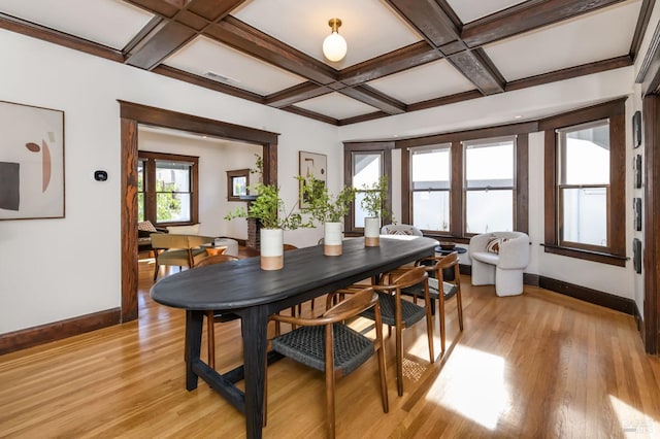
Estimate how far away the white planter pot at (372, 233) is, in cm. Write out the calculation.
Opposite edges: (372, 216), (372, 247)
Actual span ≈ 28.0 cm
Span in pixels = 247 − 216 = 31 px
Focal length ≈ 330 px
Depth = focal length × actual span ÷ span in pixels = 330 × 28.0 ÷ 31 = 298.1 cm
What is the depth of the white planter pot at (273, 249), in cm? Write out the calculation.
Opposite edges: (271, 228), (271, 270)
Actual span ≈ 26.3 cm
Span in pixels = 270 − 228 = 42 px
Depth = focal length × actual span ÷ span in pixels = 330 × 26.3 ÷ 42 = 206.6 cm
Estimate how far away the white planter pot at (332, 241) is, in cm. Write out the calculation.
Opposite edges: (333, 221), (333, 256)
Actual span ≈ 27.1 cm
Span in pixels = 256 − 221 = 35 px
Depth = focal length × actual span ÷ span in pixels = 330 × 27.1 ÷ 35 = 255.5 cm
